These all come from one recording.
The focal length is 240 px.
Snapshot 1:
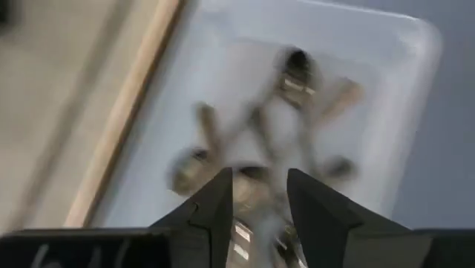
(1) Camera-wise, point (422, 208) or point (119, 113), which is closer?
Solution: point (422, 208)
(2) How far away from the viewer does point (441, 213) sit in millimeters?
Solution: 191
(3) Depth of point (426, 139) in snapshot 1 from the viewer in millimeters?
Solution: 203
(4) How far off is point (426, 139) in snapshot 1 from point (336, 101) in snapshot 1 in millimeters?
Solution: 81
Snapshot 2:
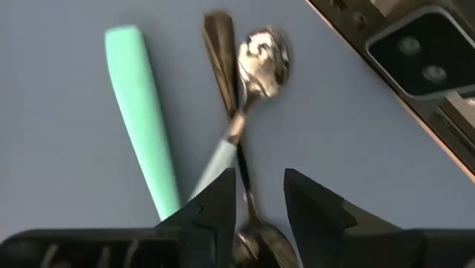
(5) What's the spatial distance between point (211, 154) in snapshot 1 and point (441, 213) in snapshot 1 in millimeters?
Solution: 199
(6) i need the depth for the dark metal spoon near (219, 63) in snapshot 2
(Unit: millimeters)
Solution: 122
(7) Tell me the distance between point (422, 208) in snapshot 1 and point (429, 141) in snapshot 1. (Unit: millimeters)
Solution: 56
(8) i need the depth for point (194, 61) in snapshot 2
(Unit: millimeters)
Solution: 123
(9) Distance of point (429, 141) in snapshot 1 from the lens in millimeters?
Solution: 201
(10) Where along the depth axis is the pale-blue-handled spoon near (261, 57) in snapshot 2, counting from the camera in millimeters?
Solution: 123
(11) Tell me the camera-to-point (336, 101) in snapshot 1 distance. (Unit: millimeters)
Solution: 223
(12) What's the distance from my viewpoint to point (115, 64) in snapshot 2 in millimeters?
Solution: 110
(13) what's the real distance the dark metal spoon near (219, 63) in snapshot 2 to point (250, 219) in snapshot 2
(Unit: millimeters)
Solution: 82
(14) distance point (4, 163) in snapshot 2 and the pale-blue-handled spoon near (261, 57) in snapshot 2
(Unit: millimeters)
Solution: 138
